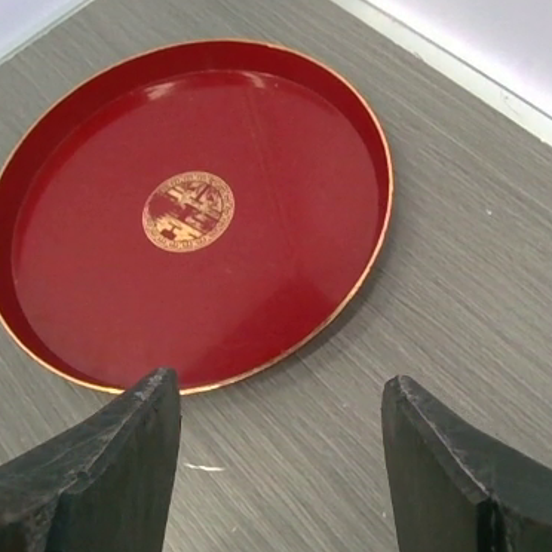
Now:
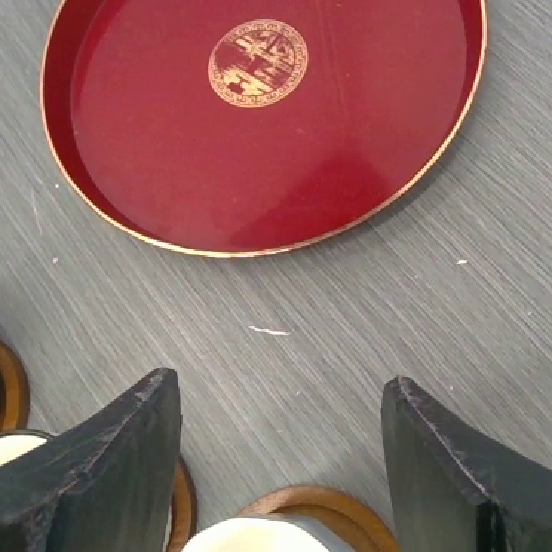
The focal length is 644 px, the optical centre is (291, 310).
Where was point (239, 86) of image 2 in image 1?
[171, 233]
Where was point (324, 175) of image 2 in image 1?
[252, 312]
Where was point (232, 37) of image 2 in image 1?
[164, 189]
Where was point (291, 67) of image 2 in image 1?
[219, 213]
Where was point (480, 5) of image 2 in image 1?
[384, 151]
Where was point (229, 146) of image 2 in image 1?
[162, 288]
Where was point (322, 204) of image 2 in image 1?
[252, 339]
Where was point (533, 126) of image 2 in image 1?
[443, 258]
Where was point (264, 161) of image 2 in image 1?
[196, 301]
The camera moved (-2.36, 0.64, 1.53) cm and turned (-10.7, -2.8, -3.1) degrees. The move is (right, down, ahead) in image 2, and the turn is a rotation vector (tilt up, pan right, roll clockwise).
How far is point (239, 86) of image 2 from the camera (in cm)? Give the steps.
Same point in image 1: (171, 233)
Lens distortion: small
Corrected for the turn = (171, 233) rotated by (10.7, 2.8, 3.1) degrees = (207, 102)
Shift in x = 207 - 239 = -32 px
Pixels from centre = 207 - 291 = -84 px
Depth = (focal length * move right - pixels from centre * move ahead) / shift = (644 * (-2.36) - (-84) * 1.53) / (-32) = (-1519.84 - (-128.52)) / (-32) = -1391.32 / (-32) = 43.5 cm
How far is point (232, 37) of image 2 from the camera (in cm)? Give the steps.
Same point in image 1: (164, 189)
Lens distortion: small
Corrected for the turn = (164, 189) rotated by (10.7, 2.8, 3.1) degrees = (201, 54)
Shift in x = 201 - 232 = -31 px
Pixels from centre = 201 - 291 = -90 px
Depth = (focal length * move right - pixels from centre * move ahead) / shift = (644 * (-2.36) - (-90) * 1.53) / (-31) = (-1519.84 - (-137.7)) / (-31) = -1382.14 / (-31) = 44.6 cm
